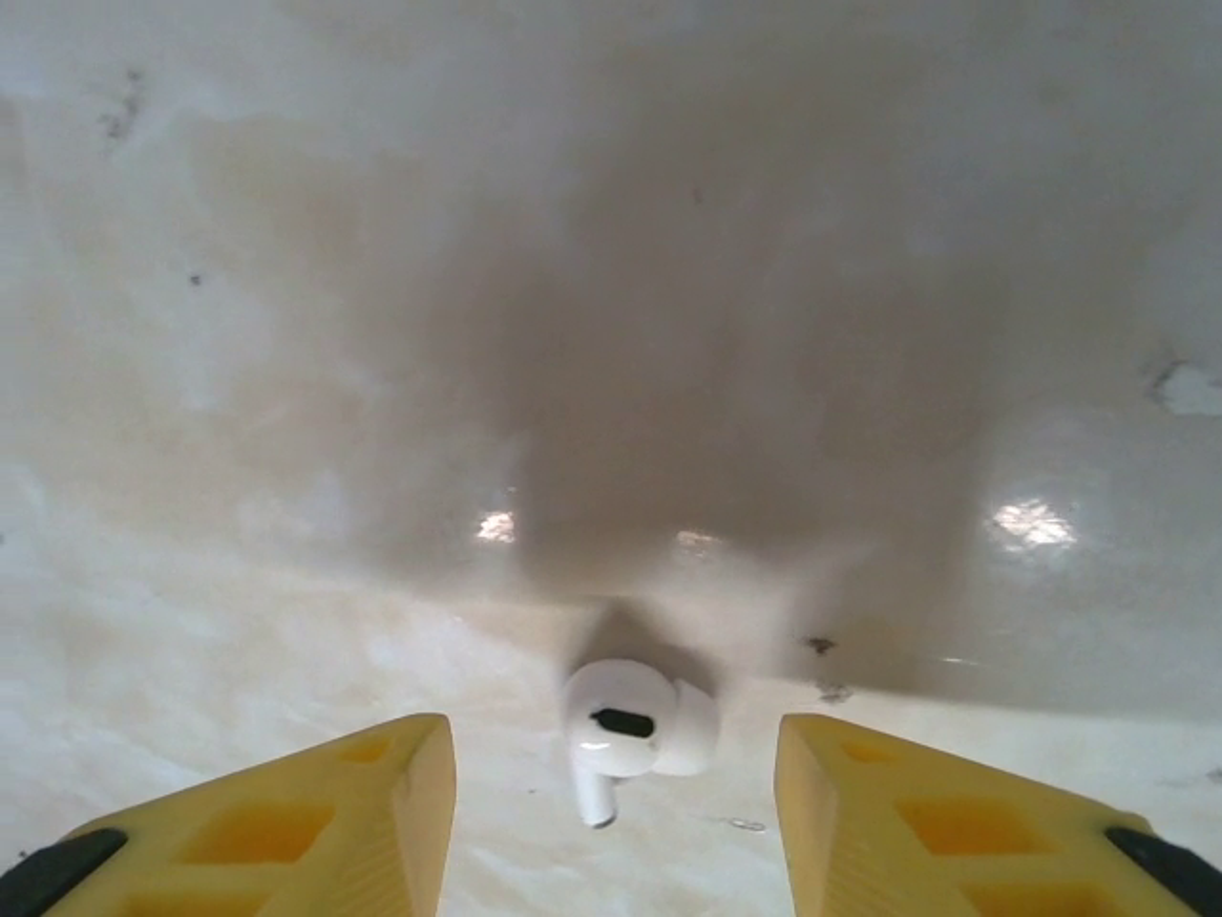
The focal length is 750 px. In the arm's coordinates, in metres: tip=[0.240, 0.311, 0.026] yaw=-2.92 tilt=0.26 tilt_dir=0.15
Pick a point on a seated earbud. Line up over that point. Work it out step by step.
Seated earbud: at (634, 721)
Spot straight below the gripper: (629, 712)
Error right in the picture ≈ 0.001 m
Error up in the picture ≈ -0.002 m
Picture right, in the arm's axes = (cos(yaw), sin(yaw)) = (cos(-2.92), sin(-2.92)) = (-0.976, -0.220)
Picture up, in the arm's axes = (-sin(yaw), cos(yaw)) = (0.220, -0.976)
Move = error right × picture right + error up × picture up = 0.001 × (-0.976, -0.220) + (-0.002) × (0.220, -0.976) = (-0.001, 0.002) m
Target = tip + move = (0.240, 0.311) + (-0.001, 0.002) = (0.239, 0.313) m
Distance to move = √((-0.001)² + 0.002²) = 0.002 m
Lined up before moving (within 0.02 m)? 0.002 < 0.02, so yes
